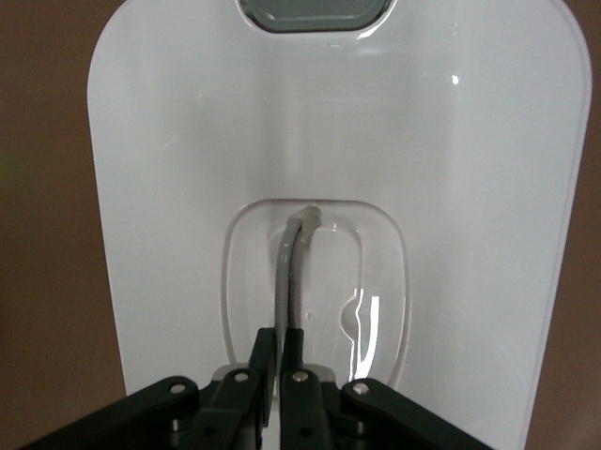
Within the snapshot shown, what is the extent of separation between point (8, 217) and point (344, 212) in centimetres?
38.1

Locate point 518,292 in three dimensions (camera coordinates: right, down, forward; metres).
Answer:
(0.148, 0.044, 0.248)

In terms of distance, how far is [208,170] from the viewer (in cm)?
25.7

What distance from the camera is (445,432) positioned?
0.300 feet

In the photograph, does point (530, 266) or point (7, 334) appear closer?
point (530, 266)

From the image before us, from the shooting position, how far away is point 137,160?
264mm

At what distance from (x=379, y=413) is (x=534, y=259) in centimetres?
19.8

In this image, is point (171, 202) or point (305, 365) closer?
point (305, 365)

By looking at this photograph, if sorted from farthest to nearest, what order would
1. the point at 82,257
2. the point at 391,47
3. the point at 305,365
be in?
1. the point at 82,257
2. the point at 391,47
3. the point at 305,365

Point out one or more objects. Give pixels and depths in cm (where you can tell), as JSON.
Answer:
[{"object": "grey clip", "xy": [315, 10]}, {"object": "handle", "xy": [287, 281], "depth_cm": 17.2}]

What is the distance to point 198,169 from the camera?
0.258m

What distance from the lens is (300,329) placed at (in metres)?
0.160

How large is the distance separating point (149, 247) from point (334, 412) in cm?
21.4

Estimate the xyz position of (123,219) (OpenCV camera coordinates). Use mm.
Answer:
(-137, -7, 275)

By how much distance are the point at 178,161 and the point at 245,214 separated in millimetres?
60

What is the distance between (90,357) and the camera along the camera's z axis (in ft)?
1.369

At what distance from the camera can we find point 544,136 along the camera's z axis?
22.3 centimetres

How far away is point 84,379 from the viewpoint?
0.429 m
